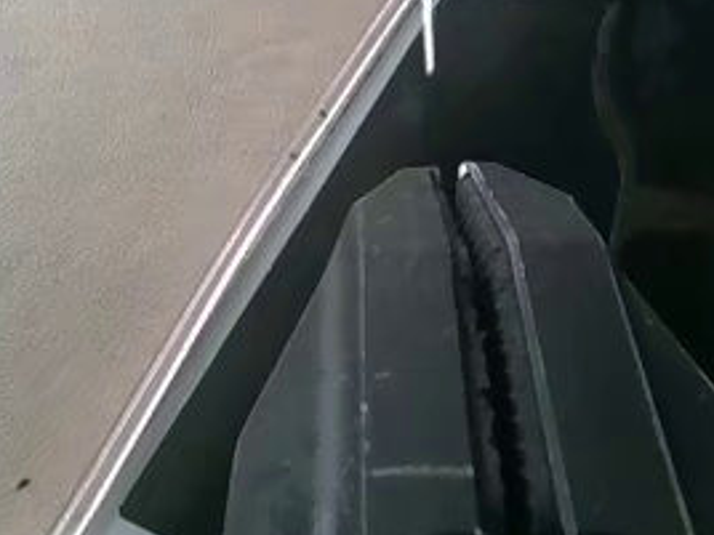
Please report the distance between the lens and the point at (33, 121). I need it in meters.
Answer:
The camera is 0.126 meters from the point at (33, 121).
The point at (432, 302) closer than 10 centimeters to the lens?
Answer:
yes
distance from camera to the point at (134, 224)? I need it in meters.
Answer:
Somewhere near 0.120 meters.
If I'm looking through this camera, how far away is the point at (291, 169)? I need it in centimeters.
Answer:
Estimated at 12.1 centimeters.
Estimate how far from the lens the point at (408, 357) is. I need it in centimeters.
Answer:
Close to 6.7 centimeters.
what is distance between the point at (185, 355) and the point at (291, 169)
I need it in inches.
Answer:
My estimate is 1.0 inches.
